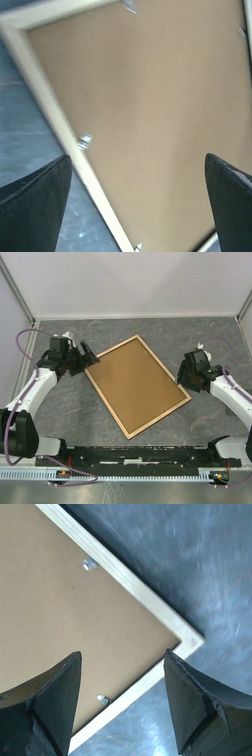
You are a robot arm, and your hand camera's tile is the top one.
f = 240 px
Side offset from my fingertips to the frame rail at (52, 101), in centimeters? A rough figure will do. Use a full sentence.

The TCP must translate sideways to align with the frame rail at (52, 101), by 9 cm left.

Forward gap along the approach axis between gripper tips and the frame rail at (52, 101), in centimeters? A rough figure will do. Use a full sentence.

In the gripper's forward direction, the gap from the tips to the frame rail at (52, 101) measures 10 cm.

